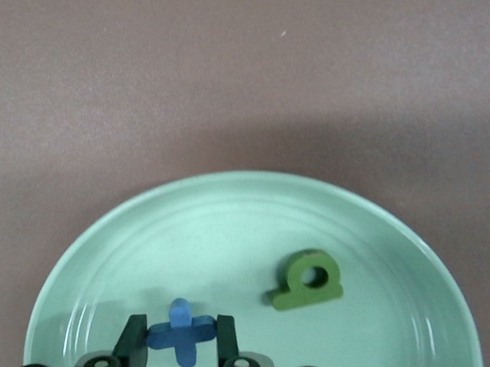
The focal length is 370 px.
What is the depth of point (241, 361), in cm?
11.9
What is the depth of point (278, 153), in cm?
16.8
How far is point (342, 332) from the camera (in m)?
0.176
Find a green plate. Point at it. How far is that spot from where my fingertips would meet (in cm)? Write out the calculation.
Where the fingertips would meet: pixel (180, 349), depth ≈ 16.4 cm
Green plate: pixel (207, 240), depth ≈ 17.1 cm
Forward = object depth - fingertip depth = 17.1 - 16.4 = 0.7 cm
Right of the fingertips ≈ 1.2 cm
Down from the fingertips ≈ -4.9 cm
Straight-line distance = sqrt(forward^2 + right^2 + down^2) = sqrt(0.7^2 + 1.2^2 + (-4.9)^2) = 5.1 cm
